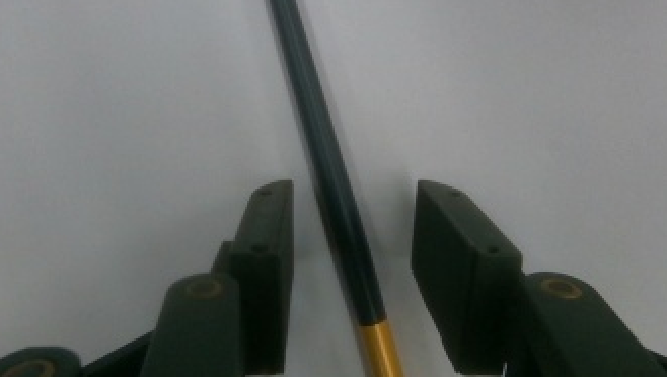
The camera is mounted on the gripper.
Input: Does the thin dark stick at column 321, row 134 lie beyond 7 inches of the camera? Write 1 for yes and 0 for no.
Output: 0
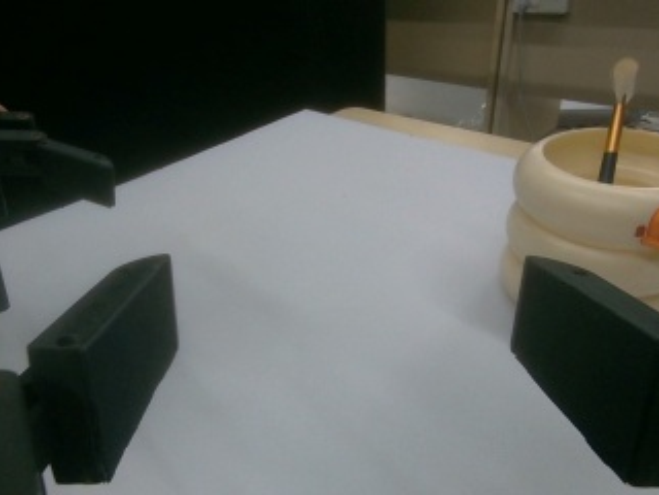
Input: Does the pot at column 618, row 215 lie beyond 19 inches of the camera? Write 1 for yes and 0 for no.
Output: 0
